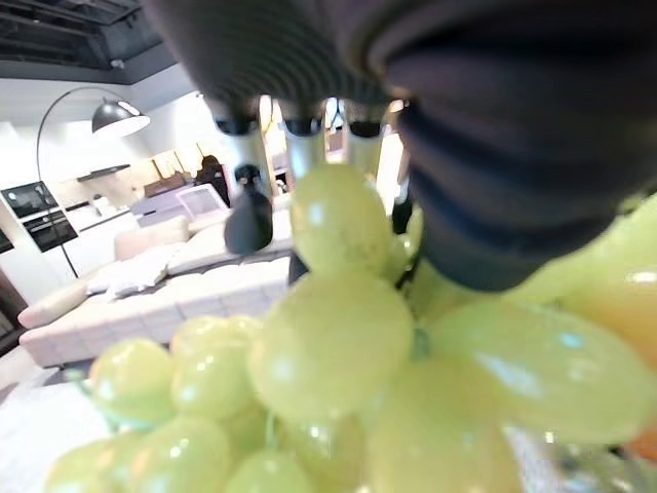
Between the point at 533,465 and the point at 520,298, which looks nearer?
the point at 520,298

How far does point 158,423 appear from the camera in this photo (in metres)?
0.07

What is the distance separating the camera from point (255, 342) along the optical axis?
0.07 metres

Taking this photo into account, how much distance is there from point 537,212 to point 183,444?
76mm

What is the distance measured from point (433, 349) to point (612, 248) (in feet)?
0.12

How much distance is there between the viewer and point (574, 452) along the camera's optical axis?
0.09 m

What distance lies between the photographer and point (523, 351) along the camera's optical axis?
0.06m

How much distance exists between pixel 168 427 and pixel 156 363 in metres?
0.02

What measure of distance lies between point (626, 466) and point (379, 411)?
0.09m

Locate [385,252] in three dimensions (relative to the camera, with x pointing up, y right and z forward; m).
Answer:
(0.003, 0.012, 0.076)

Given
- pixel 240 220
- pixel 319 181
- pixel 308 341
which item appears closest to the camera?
pixel 308 341

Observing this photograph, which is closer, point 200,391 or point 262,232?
point 200,391

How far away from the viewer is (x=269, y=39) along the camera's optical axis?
53mm

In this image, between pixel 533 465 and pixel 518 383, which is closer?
pixel 518 383

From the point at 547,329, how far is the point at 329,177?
57 mm

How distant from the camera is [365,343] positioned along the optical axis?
6.0 cm

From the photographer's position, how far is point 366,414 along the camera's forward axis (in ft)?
0.21

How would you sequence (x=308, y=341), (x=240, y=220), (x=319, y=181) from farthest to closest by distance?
(x=240, y=220) → (x=319, y=181) → (x=308, y=341)

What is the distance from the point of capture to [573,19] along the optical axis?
0.04 metres

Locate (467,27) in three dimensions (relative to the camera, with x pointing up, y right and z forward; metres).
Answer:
(0.029, 0.016, 0.039)

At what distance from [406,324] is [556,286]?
1.38 inches

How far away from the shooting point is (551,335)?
0.06m

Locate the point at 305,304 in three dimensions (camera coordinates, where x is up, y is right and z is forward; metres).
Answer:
(-0.009, -0.006, 0.066)
